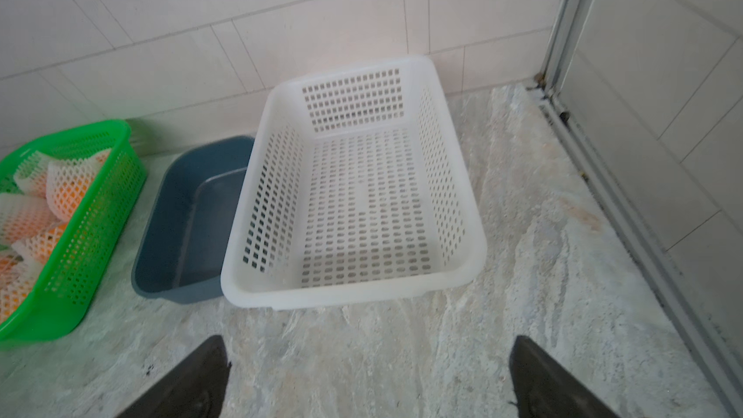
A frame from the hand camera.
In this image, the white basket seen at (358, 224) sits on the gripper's left.
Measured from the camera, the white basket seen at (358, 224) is four hundred twenty-two millimetres away.
